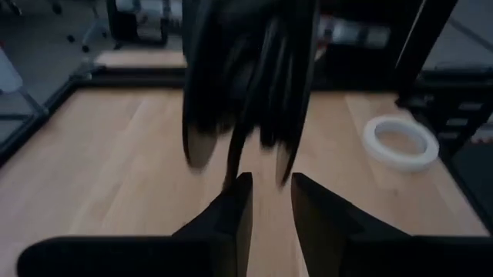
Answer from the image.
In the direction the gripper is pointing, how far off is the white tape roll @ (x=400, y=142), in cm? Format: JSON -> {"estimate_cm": 31.4}
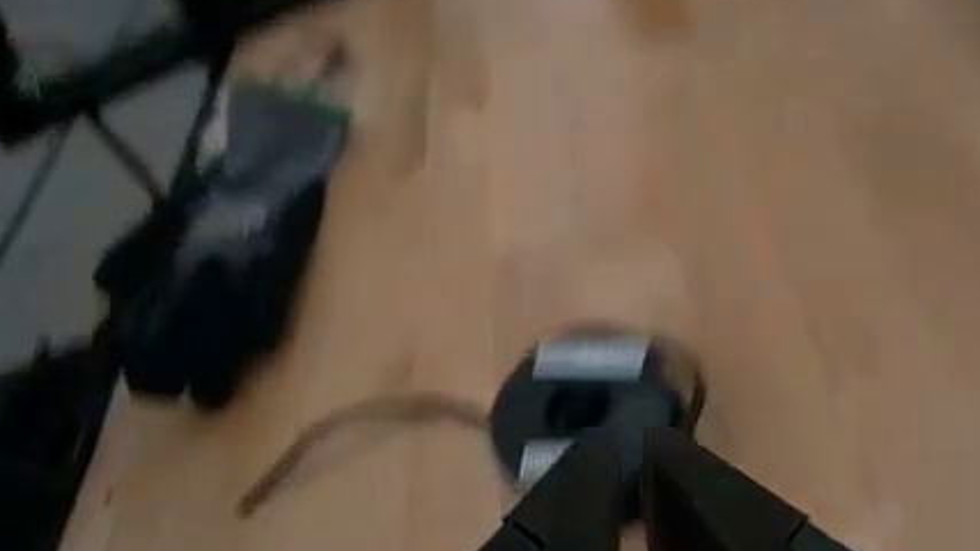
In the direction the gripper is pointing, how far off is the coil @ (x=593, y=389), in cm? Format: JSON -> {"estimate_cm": 14.1}
